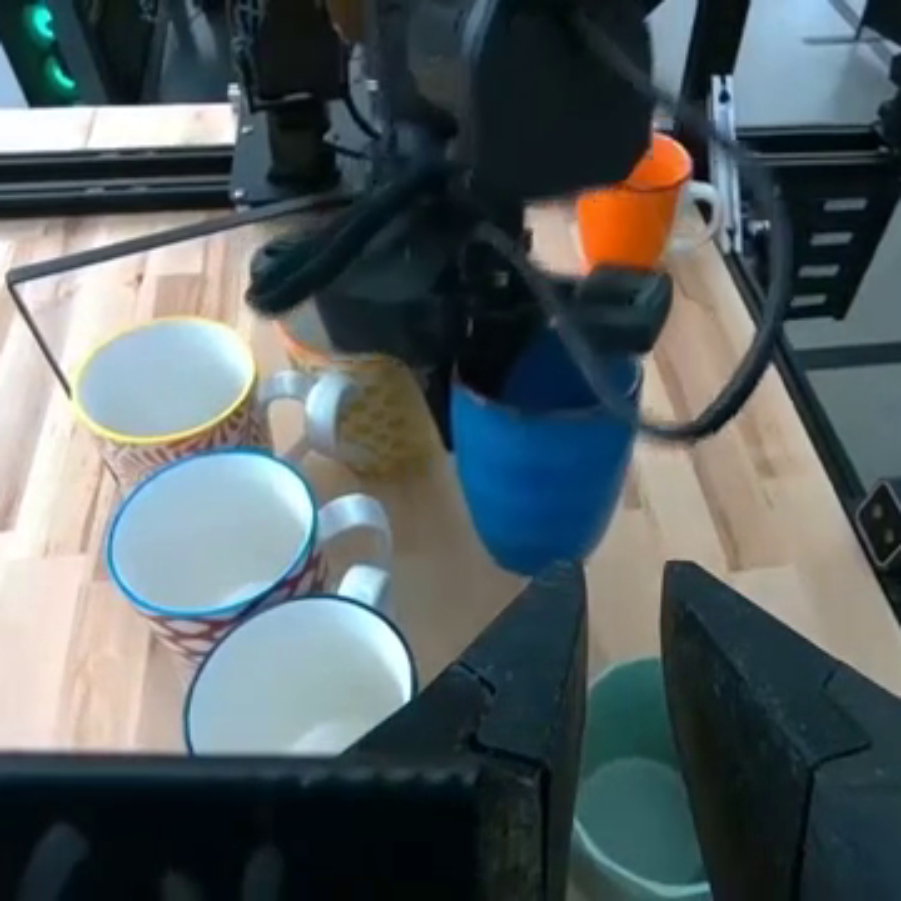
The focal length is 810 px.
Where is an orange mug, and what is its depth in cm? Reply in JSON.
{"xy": [629, 213], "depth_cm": 62.5}
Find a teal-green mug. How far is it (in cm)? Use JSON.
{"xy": [639, 862], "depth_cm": 36.7}
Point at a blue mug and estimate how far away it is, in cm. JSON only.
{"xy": [539, 439], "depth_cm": 34.0}
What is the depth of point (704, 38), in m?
0.696
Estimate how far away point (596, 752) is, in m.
0.372
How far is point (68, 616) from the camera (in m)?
0.472
